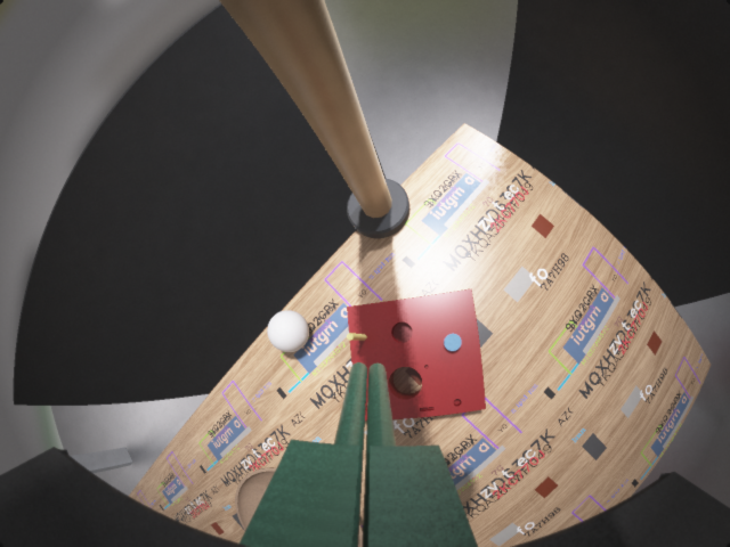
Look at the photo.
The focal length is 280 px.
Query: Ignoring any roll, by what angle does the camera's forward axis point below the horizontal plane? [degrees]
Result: 70
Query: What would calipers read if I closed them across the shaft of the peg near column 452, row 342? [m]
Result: 0.019
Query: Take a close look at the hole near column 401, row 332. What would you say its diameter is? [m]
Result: 0.025
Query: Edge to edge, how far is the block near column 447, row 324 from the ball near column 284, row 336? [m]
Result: 0.059
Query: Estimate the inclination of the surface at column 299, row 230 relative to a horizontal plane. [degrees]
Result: 90
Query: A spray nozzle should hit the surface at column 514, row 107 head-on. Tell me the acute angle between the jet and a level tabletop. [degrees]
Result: 0
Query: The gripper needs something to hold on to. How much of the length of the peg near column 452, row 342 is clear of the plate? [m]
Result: 0.010
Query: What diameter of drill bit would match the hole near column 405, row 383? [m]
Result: 0.039
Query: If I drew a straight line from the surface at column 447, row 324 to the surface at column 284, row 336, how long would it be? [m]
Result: 0.198
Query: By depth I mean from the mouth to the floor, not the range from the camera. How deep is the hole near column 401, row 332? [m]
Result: 0.015
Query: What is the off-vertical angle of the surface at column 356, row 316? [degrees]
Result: 90
